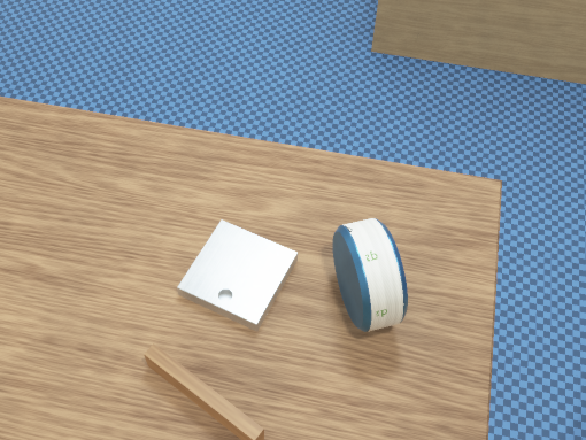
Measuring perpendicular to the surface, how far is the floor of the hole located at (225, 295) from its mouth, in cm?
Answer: 0.7 centimetres
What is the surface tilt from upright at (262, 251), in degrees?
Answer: 90°
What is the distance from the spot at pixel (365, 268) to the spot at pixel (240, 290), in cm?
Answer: 11.8 centimetres
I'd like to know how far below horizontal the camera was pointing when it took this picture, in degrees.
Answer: 57°
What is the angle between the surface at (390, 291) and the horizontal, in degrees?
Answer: 48°
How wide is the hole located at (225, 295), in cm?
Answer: 1.2 centimetres
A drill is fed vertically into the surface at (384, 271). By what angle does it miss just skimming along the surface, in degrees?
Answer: 62°
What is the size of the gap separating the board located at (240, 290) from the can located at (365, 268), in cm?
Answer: 3.2 centimetres
